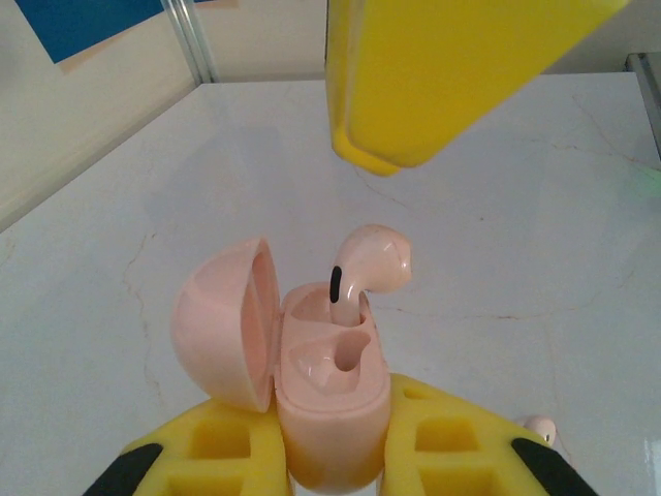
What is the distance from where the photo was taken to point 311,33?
700 millimetres

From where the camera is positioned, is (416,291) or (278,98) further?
(278,98)

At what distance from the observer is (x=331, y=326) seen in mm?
78

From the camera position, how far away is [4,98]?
51.8cm

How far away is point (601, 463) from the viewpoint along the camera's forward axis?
0.699 feet

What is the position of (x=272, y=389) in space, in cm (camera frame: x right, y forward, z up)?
(-1.0, 7.1, -2.5)

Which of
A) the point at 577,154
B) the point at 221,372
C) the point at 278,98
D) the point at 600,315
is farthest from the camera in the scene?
the point at 278,98

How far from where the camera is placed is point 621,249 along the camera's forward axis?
12.34 inches

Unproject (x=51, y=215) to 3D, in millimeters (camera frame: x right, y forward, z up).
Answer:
(-357, 513, 41)

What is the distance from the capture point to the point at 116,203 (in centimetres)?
50.6

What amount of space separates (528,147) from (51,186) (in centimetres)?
63.3

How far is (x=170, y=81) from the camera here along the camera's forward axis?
0.76 metres

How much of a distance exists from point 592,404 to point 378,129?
0.813 feet

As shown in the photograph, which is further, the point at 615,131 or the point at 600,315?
the point at 615,131

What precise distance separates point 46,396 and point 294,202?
0.27m

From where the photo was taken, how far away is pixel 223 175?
509 mm

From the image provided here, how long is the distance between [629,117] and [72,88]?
0.73 meters

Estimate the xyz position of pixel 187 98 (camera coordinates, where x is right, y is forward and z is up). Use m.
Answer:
(-0.262, 0.736, 0.271)

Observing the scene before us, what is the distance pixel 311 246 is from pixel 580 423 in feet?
0.80

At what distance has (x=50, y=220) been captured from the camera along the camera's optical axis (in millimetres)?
502

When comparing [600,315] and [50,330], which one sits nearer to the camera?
[600,315]

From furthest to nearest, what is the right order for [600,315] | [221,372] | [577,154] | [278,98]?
[278,98]
[577,154]
[600,315]
[221,372]

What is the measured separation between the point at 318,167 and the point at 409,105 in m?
0.42
